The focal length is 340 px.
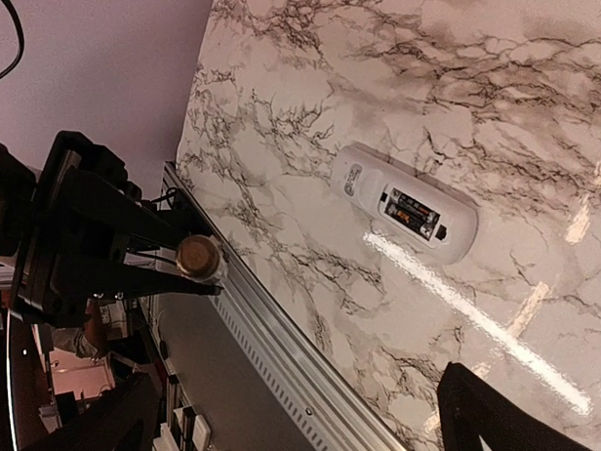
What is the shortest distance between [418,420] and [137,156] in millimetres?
721

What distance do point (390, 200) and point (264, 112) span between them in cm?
23.2

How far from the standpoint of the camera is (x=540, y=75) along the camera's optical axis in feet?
0.554

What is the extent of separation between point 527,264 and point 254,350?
38.2cm

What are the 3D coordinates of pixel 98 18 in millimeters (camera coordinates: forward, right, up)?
(482, -390, 401)

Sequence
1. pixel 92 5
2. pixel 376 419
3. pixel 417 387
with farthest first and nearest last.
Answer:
pixel 92 5, pixel 376 419, pixel 417 387

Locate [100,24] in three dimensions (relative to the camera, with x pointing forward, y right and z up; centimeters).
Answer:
(49.2, -38.6, 38.9)

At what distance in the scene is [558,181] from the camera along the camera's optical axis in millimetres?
169

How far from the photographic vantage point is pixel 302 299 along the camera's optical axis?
37.3 centimetres

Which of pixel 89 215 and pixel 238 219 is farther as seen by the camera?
pixel 238 219

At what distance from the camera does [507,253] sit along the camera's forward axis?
0.200m

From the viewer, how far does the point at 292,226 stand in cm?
38.0

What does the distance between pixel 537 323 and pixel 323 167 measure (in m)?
0.241

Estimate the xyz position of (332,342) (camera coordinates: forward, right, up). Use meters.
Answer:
(0.339, 0.034, -0.122)

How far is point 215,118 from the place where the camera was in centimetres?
52.6

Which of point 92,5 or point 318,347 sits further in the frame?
point 92,5

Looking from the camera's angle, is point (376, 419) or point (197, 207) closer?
point (376, 419)

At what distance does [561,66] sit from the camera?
0.512ft

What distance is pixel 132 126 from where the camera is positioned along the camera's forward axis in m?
0.642

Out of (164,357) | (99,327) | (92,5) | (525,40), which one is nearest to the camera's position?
(525,40)

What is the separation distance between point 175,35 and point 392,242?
0.602 metres

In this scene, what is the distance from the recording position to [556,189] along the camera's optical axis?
0.171m

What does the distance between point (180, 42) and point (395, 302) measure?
63.4 centimetres
